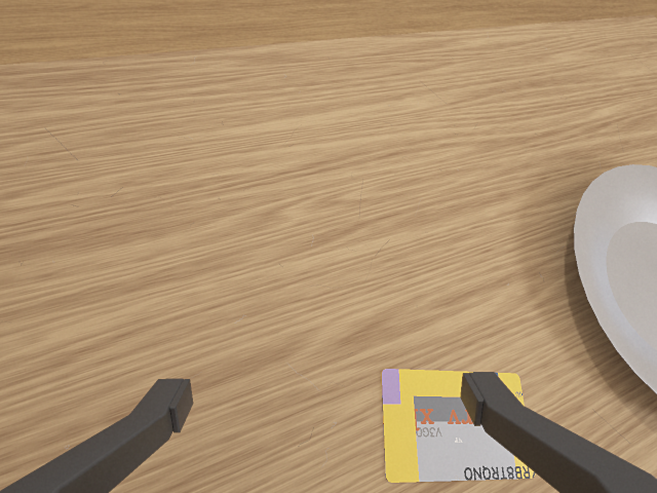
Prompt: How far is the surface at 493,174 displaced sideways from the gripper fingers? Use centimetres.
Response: 12.3 centimetres right

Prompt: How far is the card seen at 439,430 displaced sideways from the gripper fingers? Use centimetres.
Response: 6.0 centimetres right

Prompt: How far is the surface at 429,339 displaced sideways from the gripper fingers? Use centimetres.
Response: 6.0 centimetres right

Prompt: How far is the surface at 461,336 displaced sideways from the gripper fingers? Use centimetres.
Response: 8.1 centimetres right

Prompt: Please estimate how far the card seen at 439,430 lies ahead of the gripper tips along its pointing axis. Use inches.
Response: 2.0 inches

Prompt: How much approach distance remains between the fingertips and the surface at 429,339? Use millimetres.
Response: 83 millimetres

